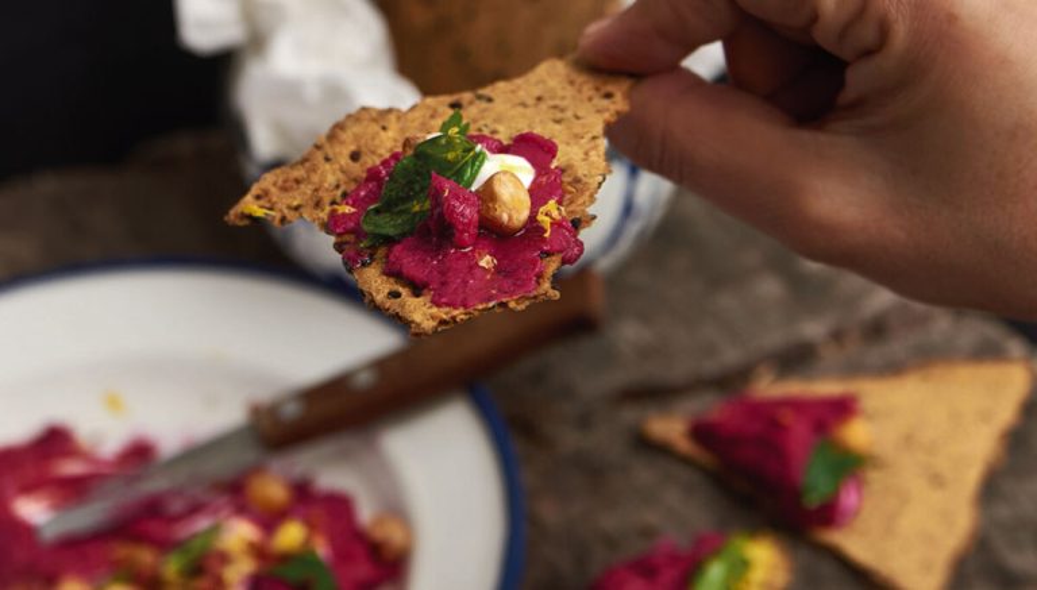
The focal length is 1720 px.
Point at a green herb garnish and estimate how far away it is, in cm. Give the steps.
Pixel: (419, 178)
Edge pixels: (363, 245), (469, 124)
Size in pixels = √((469 - 363)² + (245 - 124)²) = 161 px
True size ≈ 3.4 cm
Distance = focal length · true size / size in pixels = 1720 · 3.4 / 161 = 36.3 cm
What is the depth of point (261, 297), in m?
0.595
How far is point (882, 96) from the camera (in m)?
0.423
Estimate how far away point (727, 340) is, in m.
0.643
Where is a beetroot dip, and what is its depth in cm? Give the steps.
Pixel: (462, 238)
Edge pixels: (338, 240), (570, 224)
Size in pixels = √((570 - 338)² + (240 - 224)²) = 233 px
True size ≈ 4.9 cm
Distance = focal length · true size / size in pixels = 1720 · 4.9 / 233 = 36.2 cm
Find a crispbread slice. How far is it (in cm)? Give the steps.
Pixel: (489, 114)
Edge pixels: (230, 222), (627, 103)
Size in pixels = √((627 - 230)² + (222 - 103)²) = 414 px
True size ≈ 9.7 cm
Distance = focal length · true size / size in pixels = 1720 · 9.7 / 414 = 40.3 cm
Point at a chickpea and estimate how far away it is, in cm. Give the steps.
Pixel: (504, 204)
Edge pixels: (501, 170), (505, 235)
Size in pixels = √((505 - 501)² + (235 - 170)²) = 65 px
True size ≈ 1.3 cm
Distance = focal length · true size / size in pixels = 1720 · 1.3 / 65 = 34.4 cm
